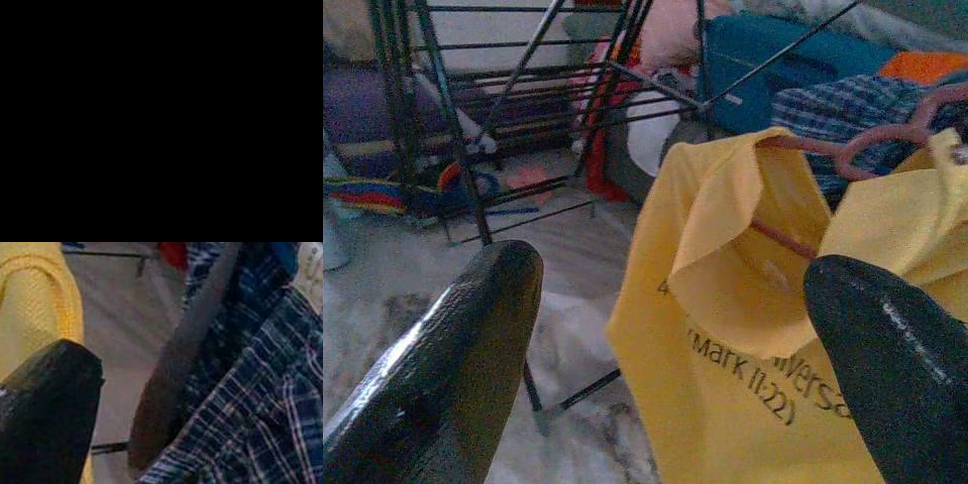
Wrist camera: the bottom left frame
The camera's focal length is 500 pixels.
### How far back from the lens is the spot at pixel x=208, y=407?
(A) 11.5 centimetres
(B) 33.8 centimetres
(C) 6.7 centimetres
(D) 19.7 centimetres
B

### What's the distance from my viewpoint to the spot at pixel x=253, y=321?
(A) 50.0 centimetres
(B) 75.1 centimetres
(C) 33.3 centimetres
C

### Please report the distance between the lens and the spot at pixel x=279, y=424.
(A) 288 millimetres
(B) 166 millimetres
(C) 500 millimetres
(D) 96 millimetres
A

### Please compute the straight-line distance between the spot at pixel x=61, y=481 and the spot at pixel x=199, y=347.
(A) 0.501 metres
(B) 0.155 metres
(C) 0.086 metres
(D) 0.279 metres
D

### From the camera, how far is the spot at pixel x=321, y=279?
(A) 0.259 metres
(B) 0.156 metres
A

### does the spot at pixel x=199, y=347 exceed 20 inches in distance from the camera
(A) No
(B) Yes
A

